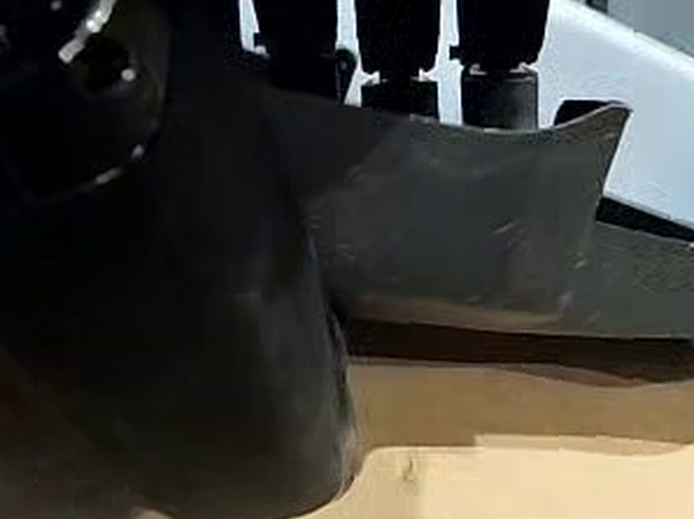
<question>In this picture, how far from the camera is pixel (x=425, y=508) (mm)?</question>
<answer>~118 millimetres.</answer>
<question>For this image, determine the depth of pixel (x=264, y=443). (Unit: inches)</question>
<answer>~3.1 inches.</answer>
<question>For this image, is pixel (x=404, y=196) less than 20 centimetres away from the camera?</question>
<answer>Yes.</answer>
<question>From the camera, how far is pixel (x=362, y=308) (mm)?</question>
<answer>~107 millimetres.</answer>
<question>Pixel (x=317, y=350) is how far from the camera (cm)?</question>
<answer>~7.9 centimetres.</answer>
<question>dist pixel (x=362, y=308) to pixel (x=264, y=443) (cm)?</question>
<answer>~3.3 centimetres.</answer>
